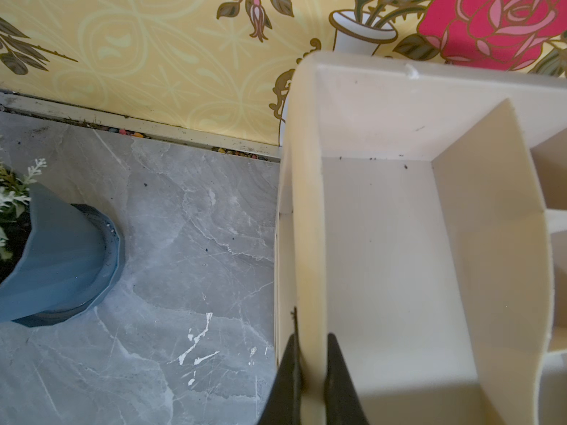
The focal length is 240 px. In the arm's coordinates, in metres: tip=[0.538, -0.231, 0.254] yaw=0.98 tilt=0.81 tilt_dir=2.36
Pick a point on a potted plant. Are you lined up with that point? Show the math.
Potted plant: pixel (38, 248)
Where the gripper would land if lowered vertically: (308, 347)
Gap right in the image: about -0.197 m
Gap up in the image: about 0.055 m
Image right, in the arm's axes = (cos(yaw), sin(yaw)) = (cos(0.98), sin(0.98)) = (0.557, 0.830)
Image up, in the arm's axes = (-sin(yaw), cos(yaw)) = (-0.830, 0.557)
Move = gap right * image right + gap up * image up = -0.197 * (0.557, 0.830) + 0.055 * (-0.830, 0.557) = (-0.155, -0.133) m
Target = tip + move = (0.538, -0.231) + (-0.155, -0.133) = (0.383, -0.364) m
Distance to move = sqrt((-0.155)^2 + (-0.133)^2) = 0.204 m
Lined up (within 0.02 m)? 0.204 >= 0.02, so no
